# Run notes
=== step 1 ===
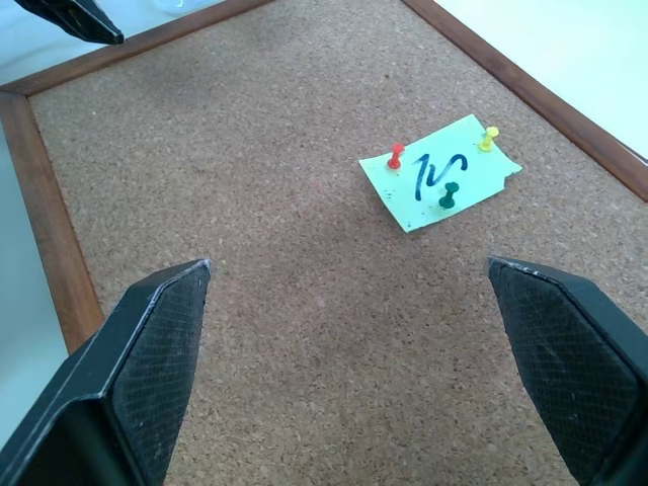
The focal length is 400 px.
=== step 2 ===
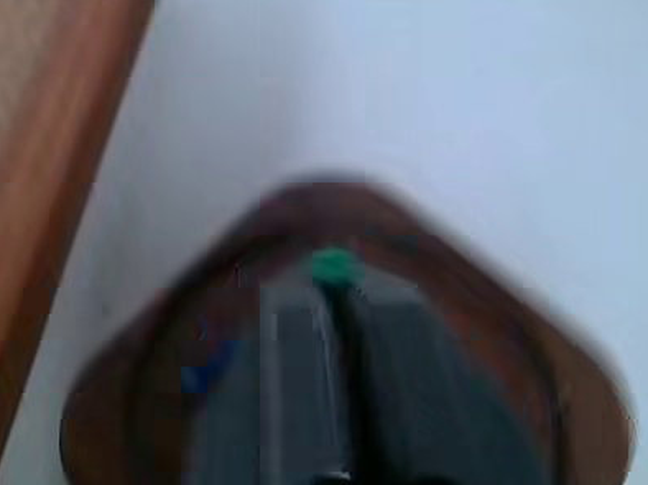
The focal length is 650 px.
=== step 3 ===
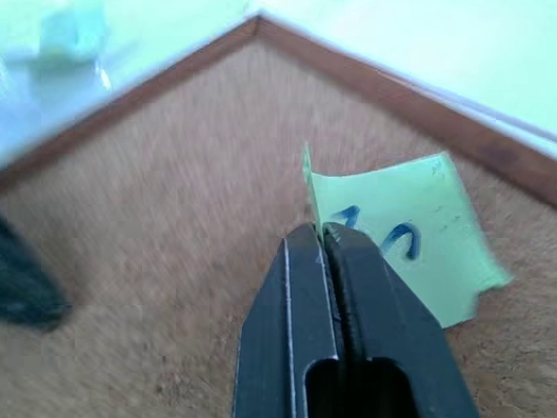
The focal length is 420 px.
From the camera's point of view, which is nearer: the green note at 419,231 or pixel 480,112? The green note at 419,231
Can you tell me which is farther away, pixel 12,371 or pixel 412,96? Pixel 412,96
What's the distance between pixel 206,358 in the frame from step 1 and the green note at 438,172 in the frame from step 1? 0.152 m
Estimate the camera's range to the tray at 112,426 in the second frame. 0.117 m
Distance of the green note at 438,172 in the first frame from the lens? 0.217 m
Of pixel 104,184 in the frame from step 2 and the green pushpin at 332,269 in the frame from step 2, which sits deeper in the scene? Pixel 104,184 in the frame from step 2
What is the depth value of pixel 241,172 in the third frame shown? 0.173 m
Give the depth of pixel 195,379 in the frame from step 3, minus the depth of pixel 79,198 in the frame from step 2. -0.021 m
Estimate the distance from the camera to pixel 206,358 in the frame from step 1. 0.175 m
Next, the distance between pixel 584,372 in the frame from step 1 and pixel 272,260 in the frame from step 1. 0.148 m
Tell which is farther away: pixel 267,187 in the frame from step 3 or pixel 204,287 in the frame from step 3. Pixel 267,187 in the frame from step 3
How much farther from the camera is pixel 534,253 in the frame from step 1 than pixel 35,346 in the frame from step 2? 0.064 m
